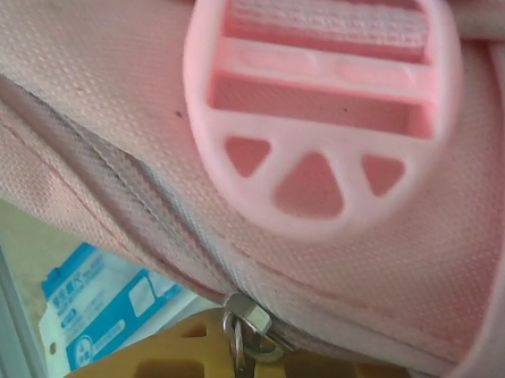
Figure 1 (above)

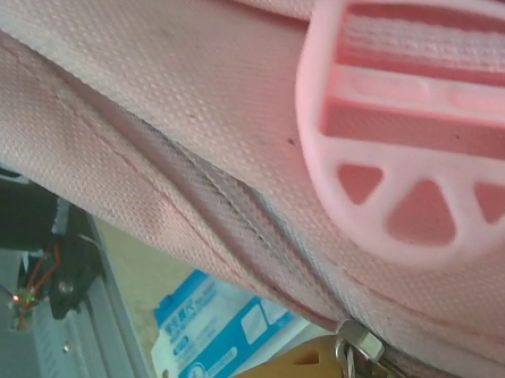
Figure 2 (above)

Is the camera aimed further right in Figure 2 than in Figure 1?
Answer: no
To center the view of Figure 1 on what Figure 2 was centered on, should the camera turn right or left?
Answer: left
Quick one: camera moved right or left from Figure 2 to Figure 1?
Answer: right
